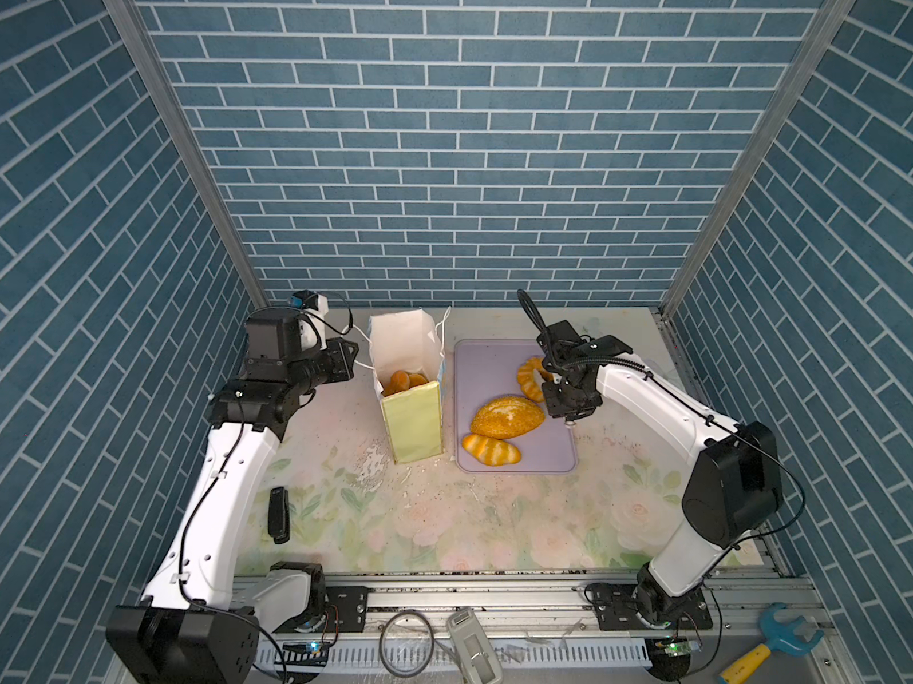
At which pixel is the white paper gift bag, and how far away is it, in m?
(411, 340), 0.940 m
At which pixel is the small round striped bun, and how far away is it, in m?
(404, 380), 0.981 m
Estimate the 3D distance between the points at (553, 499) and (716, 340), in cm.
59.3
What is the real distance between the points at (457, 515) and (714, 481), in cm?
53.3
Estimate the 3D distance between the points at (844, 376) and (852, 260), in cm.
19.3
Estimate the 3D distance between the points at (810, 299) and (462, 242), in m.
0.74
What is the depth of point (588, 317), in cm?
125.4
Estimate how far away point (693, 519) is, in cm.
52.6
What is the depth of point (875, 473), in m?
0.66
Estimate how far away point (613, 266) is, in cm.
117.1
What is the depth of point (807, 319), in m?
0.79
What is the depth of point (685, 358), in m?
1.20
